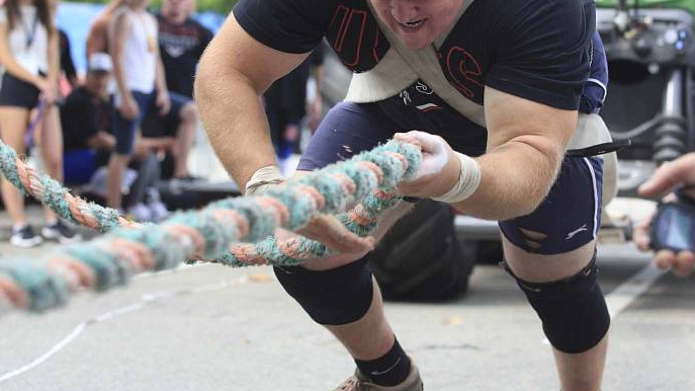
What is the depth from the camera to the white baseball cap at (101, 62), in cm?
936.7
